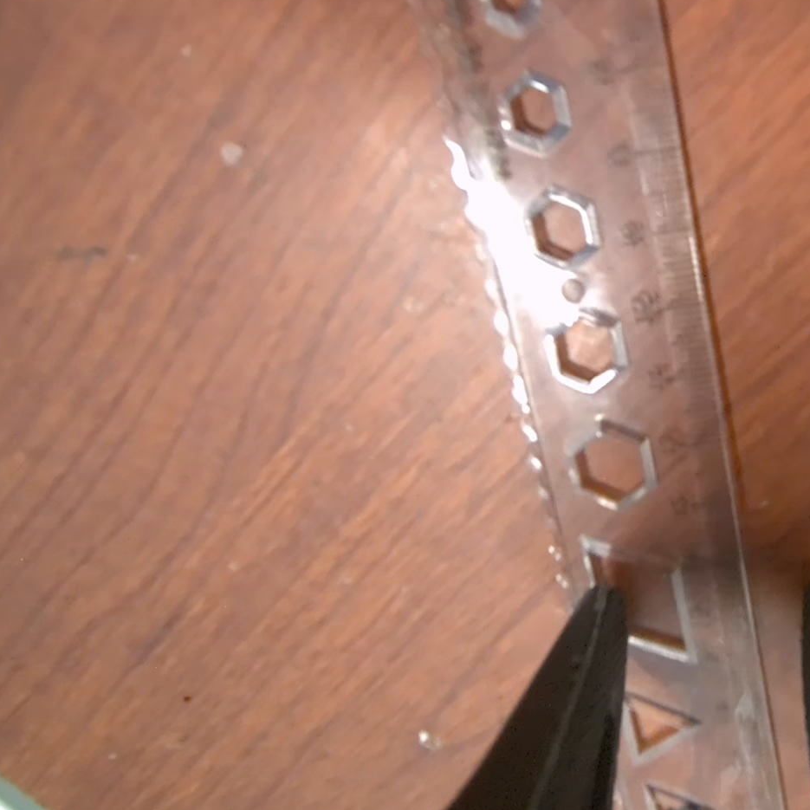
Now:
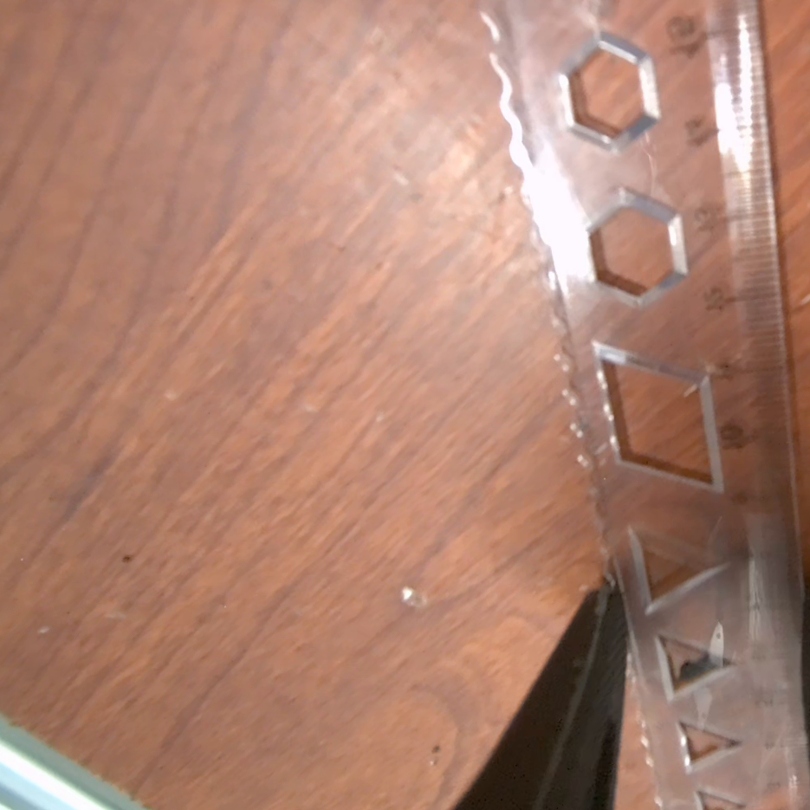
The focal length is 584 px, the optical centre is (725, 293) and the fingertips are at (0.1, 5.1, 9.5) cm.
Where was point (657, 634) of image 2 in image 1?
[644, 783]
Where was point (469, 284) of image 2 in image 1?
[481, 486]
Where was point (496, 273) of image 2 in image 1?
[503, 478]
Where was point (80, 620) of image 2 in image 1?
[143, 749]
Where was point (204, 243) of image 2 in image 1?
[268, 449]
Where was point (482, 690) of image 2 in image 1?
out of view
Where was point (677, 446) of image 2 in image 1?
[654, 622]
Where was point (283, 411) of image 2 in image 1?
[325, 581]
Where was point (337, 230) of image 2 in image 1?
[375, 442]
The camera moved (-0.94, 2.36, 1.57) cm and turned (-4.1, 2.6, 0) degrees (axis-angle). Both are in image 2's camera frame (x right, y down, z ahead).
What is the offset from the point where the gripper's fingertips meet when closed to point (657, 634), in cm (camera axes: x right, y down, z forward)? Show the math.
In image 1: (644, 783)
Lens distortion: small, but non-square pixels can throw off triangulation
Depth by eye ≈ 9.7 cm
Right of the camera ≈ -1.1 cm
Down from the camera ≈ 5.3 cm
Offset = (right, down, depth) - fingertips = (-1.1, 5.3, 9.7) - (0.1, 5.1, 9.5) = (-1.2, 0.2, 0.2) cm
Would the fingertips close on that exact spot? yes
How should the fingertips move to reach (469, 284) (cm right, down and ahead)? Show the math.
In image 1: (481, 486)
Lens distortion: small, but non-square pixels can throw off triangulation
Depth by eye ≈ 7.9 cm
Right of the camera = (x - centre x) × depth / focal length = (469 - 725) × 7.9 / 584 = -3.5 cm
Down from the camera = (y - centre y) × depth / focal length = (284 - 293) × 7.9 / 584 = -0.1 cm
Offset = (right, down, depth) - fingertips = (-3.5, -0.1, 7.9) - (0.1, 5.1, 9.5) = (-3.6, -5.2, -1.6) cm
Would the fingertips close on that exact spot? no
